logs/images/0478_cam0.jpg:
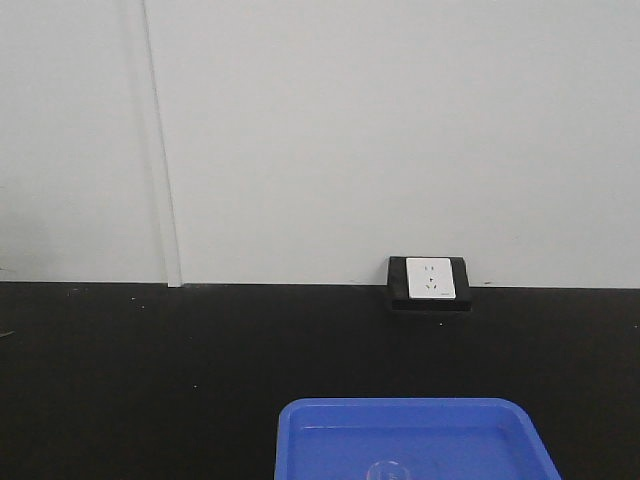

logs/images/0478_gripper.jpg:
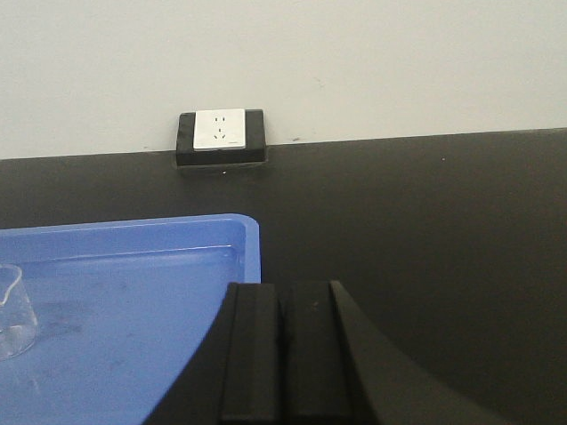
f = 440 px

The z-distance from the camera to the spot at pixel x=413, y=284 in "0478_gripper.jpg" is 0.42m.
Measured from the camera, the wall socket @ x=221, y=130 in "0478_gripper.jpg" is 0.71m away.
